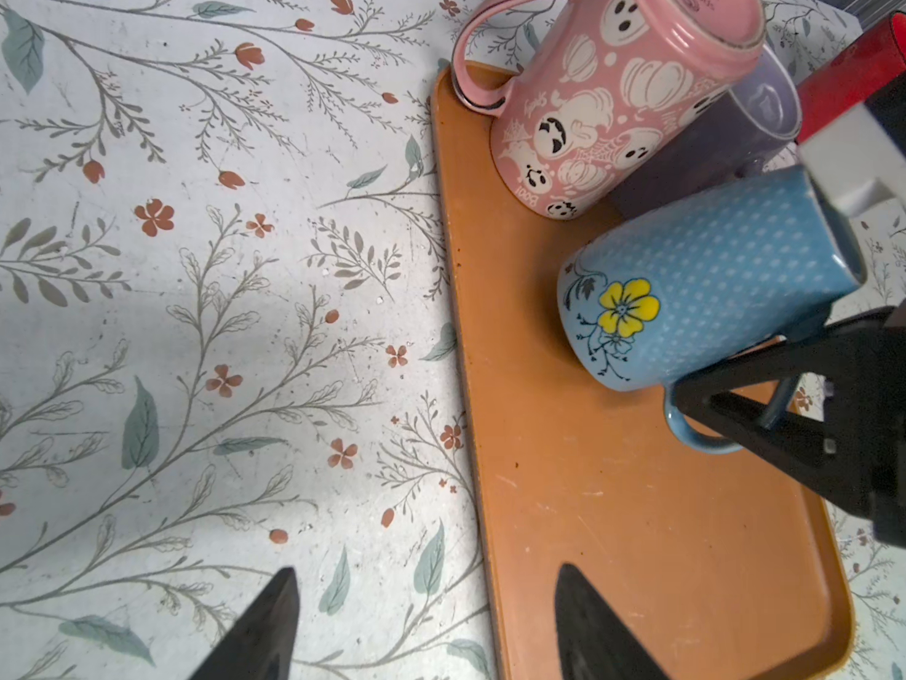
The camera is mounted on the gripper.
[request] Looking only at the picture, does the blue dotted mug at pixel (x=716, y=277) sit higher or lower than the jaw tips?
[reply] In the picture, the blue dotted mug at pixel (x=716, y=277) appears higher than the jaw tips.
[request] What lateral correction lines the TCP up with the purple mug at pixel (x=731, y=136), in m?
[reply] Best guess: 0.176 meters to the right.
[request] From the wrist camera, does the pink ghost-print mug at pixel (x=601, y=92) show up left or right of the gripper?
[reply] That's right.
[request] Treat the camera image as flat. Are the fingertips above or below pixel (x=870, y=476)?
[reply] The fingertips appear below pixel (x=870, y=476) in the camera image.
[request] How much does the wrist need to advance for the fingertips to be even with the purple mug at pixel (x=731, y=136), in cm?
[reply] About 19.7 centimeters, forward only.
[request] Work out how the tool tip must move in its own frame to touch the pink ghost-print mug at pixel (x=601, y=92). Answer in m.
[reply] The gripper should go 0.086 meters to the right, 0.103 meters up and 0.165 meters forward.
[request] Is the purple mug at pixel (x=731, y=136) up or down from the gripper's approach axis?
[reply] For pointing at the purple mug at pixel (x=731, y=136), the required vertical shift in the end effector's frame is up.
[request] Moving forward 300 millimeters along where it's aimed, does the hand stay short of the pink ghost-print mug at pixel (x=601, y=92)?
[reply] No.
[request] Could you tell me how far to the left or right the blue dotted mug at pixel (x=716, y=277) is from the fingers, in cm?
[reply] From here, 12.0 centimeters to the right.
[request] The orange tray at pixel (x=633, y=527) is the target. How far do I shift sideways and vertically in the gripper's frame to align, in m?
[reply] In the tool frame, pointing the fingers straight at the orange tray at pixel (x=633, y=527) calls for a shift of 0.124 meters to the right and 0.106 meters down.
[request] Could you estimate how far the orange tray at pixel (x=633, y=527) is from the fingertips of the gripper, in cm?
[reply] It's 19.8 centimeters.
